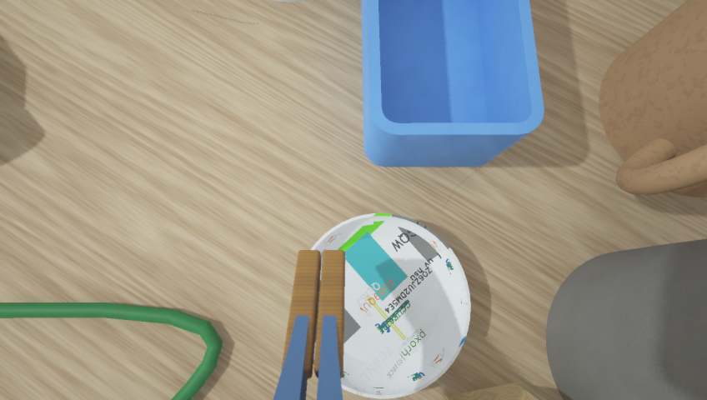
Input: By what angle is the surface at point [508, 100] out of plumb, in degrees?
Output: 0 deg
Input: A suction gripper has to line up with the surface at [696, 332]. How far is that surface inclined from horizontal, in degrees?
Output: 87 deg
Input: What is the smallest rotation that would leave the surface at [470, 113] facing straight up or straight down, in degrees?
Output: 0 deg
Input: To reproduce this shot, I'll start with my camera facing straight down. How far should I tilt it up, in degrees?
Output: 11 deg
